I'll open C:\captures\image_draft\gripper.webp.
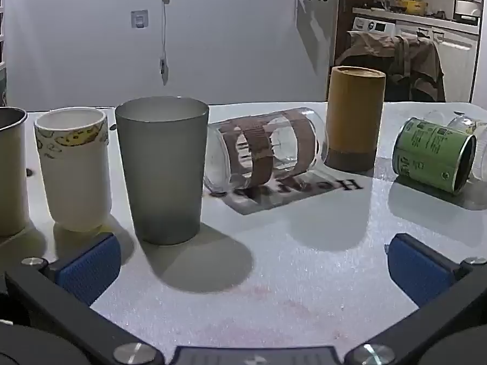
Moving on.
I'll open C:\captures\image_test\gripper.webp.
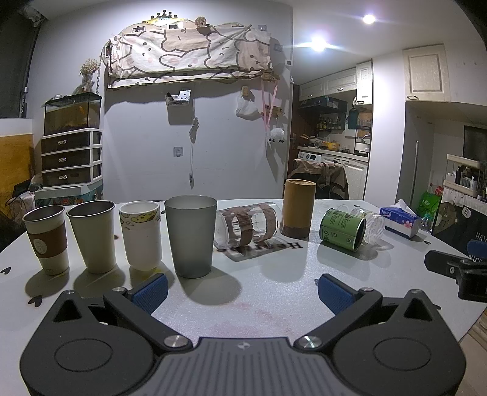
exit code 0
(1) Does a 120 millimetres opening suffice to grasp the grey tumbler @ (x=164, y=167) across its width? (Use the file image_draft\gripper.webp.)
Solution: Yes
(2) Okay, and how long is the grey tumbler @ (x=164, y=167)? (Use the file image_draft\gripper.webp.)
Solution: 128 millimetres
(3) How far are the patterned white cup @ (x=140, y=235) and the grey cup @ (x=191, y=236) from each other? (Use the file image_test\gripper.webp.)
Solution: 76 millimetres
